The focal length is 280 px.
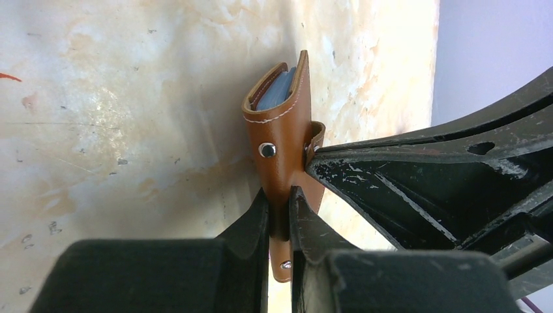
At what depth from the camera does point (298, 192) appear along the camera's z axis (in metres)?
0.134

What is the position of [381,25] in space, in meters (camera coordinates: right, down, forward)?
(0.100, -0.130, 0.278)

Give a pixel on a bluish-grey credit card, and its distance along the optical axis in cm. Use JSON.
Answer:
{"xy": [277, 91], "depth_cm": 12.6}

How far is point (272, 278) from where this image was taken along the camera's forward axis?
18.7 centimetres

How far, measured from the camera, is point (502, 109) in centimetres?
12.7

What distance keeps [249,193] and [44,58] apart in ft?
0.346

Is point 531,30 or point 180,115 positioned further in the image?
point 531,30

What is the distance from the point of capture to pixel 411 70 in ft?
1.251

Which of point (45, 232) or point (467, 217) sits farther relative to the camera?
point (467, 217)

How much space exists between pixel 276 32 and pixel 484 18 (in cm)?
49.7

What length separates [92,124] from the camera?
0.093 meters

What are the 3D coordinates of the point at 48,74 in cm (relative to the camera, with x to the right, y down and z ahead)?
(-6.8, -2.4, 8.2)

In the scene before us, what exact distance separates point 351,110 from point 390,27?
12.0 cm

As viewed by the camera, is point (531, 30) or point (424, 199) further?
point (531, 30)

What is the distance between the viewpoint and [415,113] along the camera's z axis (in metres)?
0.431

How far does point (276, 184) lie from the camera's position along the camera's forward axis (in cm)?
11.8

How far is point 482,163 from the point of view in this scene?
116 millimetres
